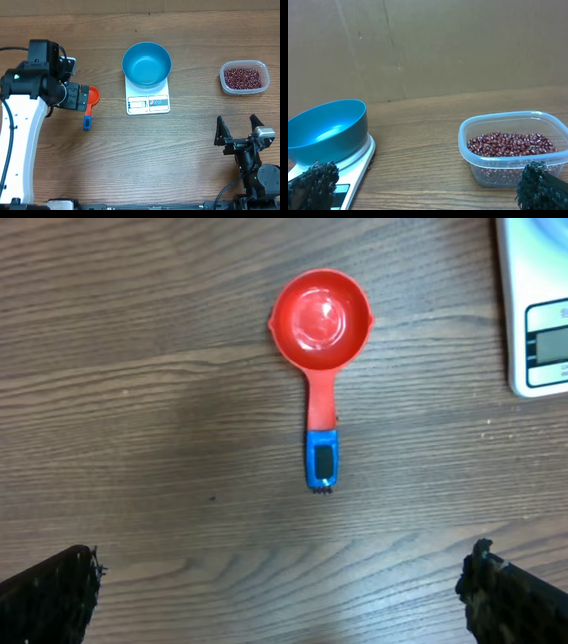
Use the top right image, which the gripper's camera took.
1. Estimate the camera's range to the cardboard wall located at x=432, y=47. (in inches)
about 22.4in
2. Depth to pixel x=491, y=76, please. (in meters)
about 0.587m
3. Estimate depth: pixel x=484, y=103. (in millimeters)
about 530mm
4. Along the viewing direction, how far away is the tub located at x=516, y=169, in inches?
about 9.4in
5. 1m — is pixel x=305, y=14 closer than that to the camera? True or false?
true
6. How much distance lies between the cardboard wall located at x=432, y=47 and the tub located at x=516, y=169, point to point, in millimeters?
about 429mm
